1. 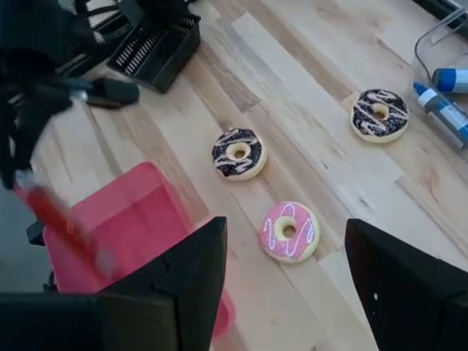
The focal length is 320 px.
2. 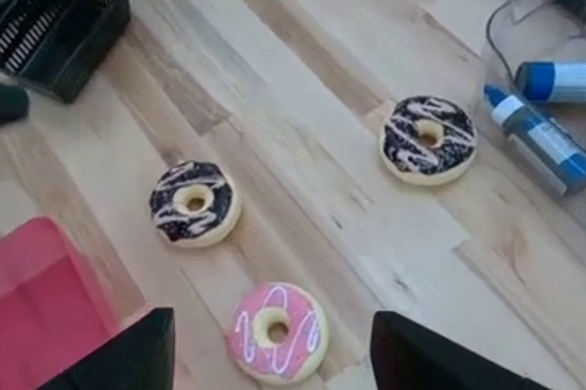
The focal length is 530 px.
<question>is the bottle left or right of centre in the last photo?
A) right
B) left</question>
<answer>A) right</answer>
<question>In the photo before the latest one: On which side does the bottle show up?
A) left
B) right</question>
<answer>B) right</answer>
